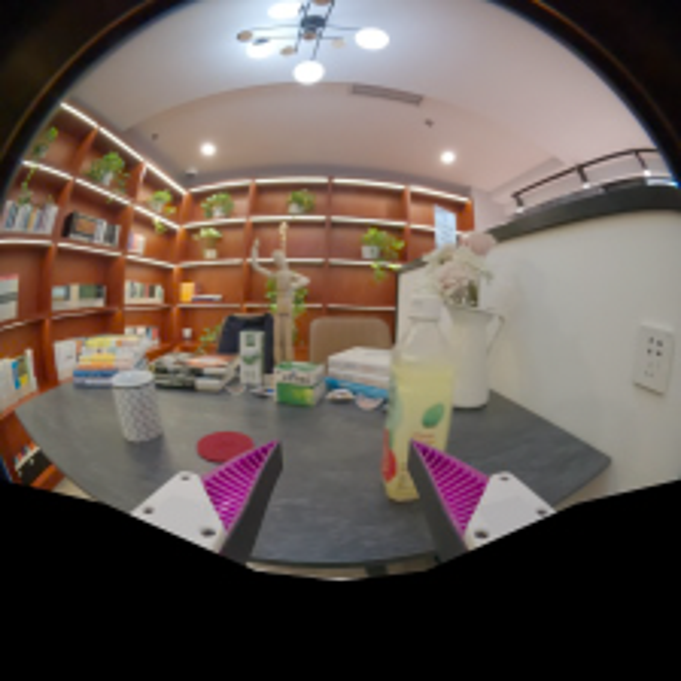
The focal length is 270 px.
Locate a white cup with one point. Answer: column 138, row 405
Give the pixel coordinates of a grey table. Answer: column 320, row 487
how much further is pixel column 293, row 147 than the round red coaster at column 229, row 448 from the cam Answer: 1.61m
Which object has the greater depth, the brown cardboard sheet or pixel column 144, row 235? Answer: brown cardboard sheet not visible
